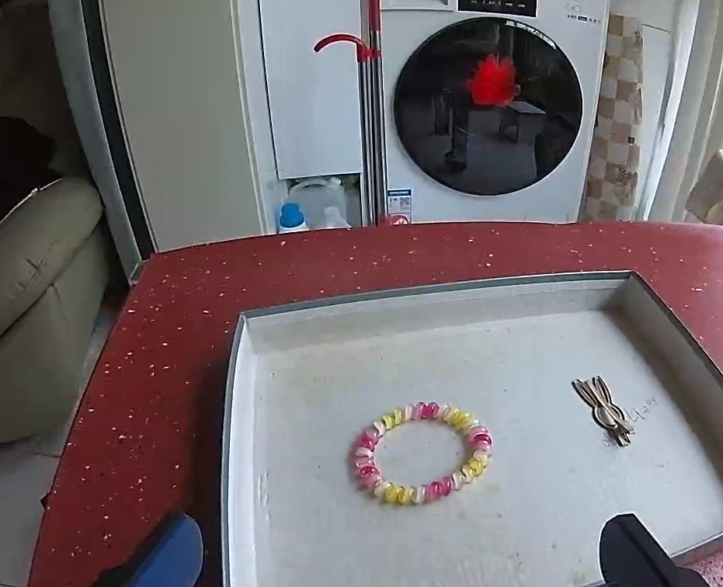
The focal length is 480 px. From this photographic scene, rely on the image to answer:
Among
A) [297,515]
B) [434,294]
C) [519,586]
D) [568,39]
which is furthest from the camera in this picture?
[568,39]

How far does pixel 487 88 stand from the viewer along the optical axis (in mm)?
1102

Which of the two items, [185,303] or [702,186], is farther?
[702,186]

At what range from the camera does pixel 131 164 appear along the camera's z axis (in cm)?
89.5

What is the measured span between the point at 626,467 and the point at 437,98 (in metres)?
1.072

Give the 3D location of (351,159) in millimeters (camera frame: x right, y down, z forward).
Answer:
(-31, -361, 1256)

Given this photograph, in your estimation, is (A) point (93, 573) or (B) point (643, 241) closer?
(A) point (93, 573)

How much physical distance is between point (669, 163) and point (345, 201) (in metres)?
0.906

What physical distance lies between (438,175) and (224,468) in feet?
3.745

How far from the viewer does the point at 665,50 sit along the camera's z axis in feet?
3.773

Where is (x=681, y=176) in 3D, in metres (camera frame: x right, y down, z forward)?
(0.845, -0.357, 1.065)

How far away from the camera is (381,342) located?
0.321 m

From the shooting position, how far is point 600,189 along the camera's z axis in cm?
131.4

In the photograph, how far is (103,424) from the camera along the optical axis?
28.4 centimetres

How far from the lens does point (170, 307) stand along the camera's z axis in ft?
1.261

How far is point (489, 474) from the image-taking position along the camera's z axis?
9.04 inches

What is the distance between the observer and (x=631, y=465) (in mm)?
222

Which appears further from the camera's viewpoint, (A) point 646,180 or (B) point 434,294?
(A) point 646,180

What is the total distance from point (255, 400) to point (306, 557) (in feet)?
0.364

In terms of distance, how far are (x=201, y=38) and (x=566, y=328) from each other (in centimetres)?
80.0

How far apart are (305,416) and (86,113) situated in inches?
35.25

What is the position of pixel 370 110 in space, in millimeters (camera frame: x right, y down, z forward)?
(14, -390, 967)

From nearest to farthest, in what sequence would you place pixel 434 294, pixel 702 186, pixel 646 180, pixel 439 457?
pixel 439 457
pixel 434 294
pixel 702 186
pixel 646 180
